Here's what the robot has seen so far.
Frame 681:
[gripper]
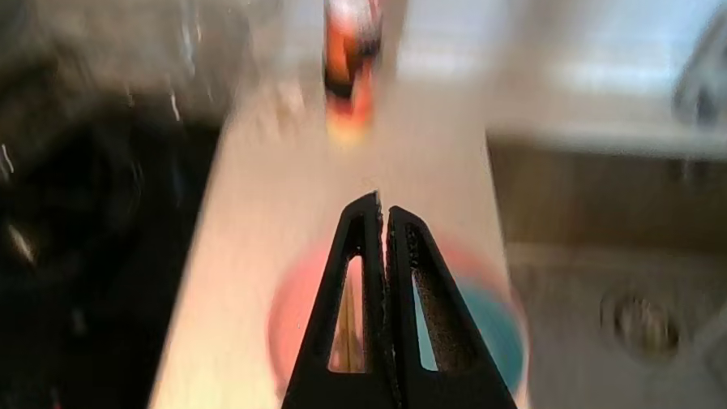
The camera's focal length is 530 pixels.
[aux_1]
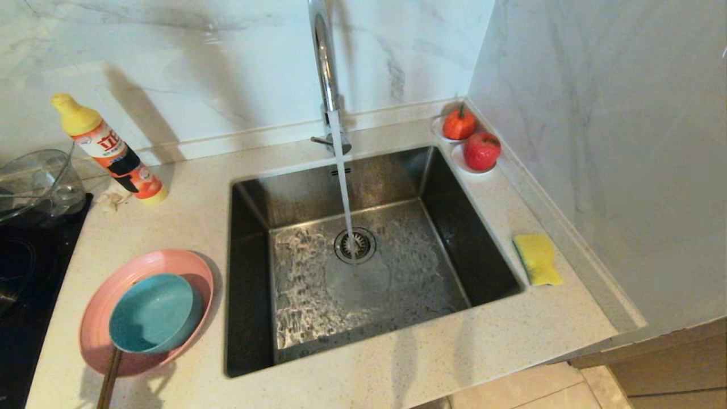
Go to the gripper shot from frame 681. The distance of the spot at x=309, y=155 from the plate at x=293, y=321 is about 21.1 cm.
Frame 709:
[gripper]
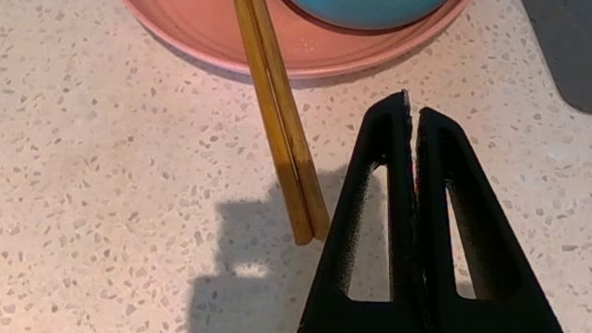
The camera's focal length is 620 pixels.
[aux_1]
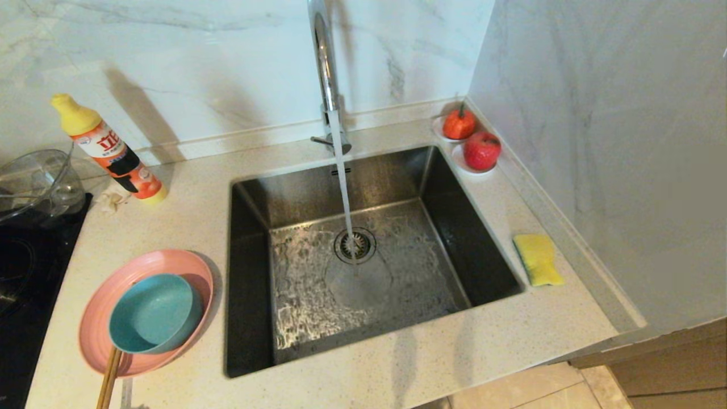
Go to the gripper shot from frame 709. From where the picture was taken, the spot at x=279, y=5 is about 30.9 cm away.
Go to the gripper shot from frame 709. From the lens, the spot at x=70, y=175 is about 29.0 cm away.
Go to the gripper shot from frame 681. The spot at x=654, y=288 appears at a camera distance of 71.5 cm.
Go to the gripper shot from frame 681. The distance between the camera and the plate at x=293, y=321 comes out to 41.7 cm.
